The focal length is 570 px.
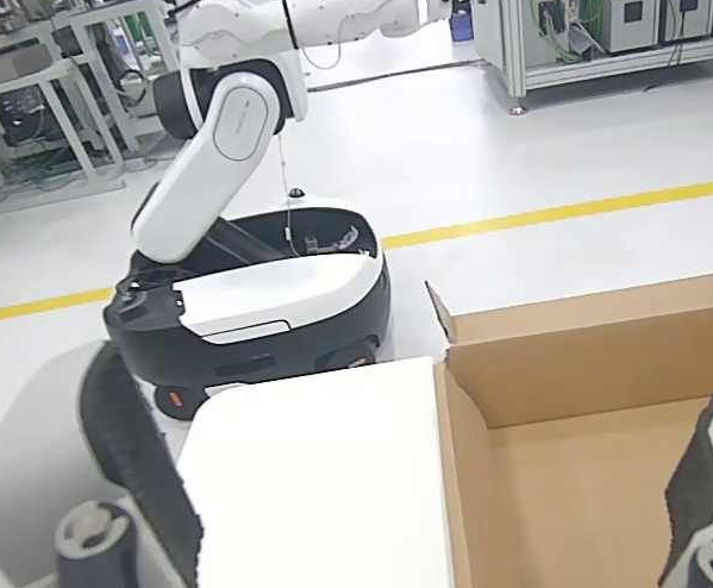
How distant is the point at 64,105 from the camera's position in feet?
12.848

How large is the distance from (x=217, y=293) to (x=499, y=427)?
3.692 ft

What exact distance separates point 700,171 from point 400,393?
85.83 inches

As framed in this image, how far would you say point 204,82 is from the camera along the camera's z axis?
1303 mm

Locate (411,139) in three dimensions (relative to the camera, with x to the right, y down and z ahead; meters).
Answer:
(0.288, -0.792, 3.054)

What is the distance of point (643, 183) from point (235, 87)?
5.280 ft

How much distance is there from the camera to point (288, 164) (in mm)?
3156

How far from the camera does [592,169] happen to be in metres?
2.336

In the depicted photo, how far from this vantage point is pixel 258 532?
0.373 m

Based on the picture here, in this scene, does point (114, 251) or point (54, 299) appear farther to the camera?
point (114, 251)

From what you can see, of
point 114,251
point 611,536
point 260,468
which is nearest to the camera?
point 611,536

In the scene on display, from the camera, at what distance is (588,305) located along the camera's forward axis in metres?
0.596

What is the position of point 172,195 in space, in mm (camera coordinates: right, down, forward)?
(-420, -222, 1382)

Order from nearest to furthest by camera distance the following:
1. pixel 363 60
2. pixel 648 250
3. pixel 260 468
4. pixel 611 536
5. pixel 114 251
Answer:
1. pixel 611 536
2. pixel 260 468
3. pixel 648 250
4. pixel 114 251
5. pixel 363 60

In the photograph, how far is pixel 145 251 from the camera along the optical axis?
1466 mm

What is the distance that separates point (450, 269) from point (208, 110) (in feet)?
3.166

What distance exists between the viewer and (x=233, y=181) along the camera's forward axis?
4.525ft

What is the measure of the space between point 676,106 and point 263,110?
7.373ft

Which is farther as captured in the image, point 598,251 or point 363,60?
point 363,60

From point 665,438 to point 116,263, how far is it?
267.0 cm

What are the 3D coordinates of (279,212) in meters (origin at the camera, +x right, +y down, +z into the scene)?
(-0.221, -0.232, 1.722)

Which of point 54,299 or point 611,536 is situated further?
point 54,299

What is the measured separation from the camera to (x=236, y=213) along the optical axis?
1.836 meters
